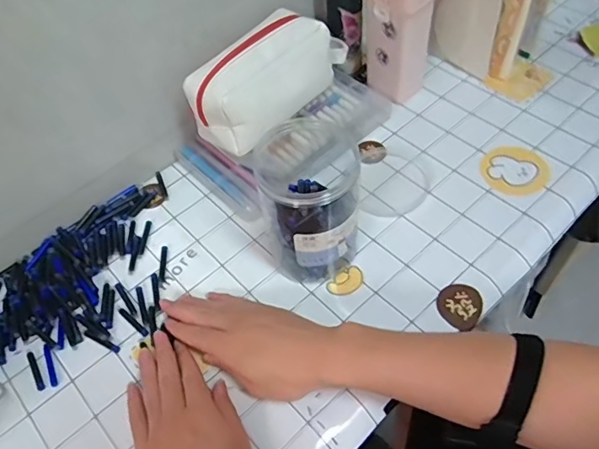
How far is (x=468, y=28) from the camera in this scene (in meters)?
0.709

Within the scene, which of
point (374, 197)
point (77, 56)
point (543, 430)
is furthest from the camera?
point (374, 197)

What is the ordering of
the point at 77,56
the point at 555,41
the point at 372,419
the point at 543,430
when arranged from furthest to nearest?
the point at 555,41
the point at 77,56
the point at 372,419
the point at 543,430

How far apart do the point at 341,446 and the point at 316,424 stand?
30 millimetres

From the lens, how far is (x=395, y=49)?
2.157 feet

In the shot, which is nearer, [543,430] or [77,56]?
[543,430]

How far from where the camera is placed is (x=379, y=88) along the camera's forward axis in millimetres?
726

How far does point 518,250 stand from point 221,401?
360 millimetres

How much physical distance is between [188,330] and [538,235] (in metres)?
0.404

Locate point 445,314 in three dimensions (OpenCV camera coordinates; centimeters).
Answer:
(15.1, 9.4, 52.0)

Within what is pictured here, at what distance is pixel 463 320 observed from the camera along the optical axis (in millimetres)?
519

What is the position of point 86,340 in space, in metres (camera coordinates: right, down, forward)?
(-0.227, 0.124, 0.531)

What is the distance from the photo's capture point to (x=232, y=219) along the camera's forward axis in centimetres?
61.6

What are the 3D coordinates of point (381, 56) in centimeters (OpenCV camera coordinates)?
(11.0, -22.6, 68.2)

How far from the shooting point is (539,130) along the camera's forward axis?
2.187 feet

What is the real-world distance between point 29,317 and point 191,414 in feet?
0.771

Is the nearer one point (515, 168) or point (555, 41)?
point (515, 168)

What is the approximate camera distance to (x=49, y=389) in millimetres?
503

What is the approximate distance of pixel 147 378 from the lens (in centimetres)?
49.0

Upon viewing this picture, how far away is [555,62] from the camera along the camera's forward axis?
0.754 meters

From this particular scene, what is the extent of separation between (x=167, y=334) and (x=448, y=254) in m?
0.320

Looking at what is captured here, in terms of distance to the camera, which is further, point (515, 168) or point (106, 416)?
point (515, 168)

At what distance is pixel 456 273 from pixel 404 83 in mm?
299
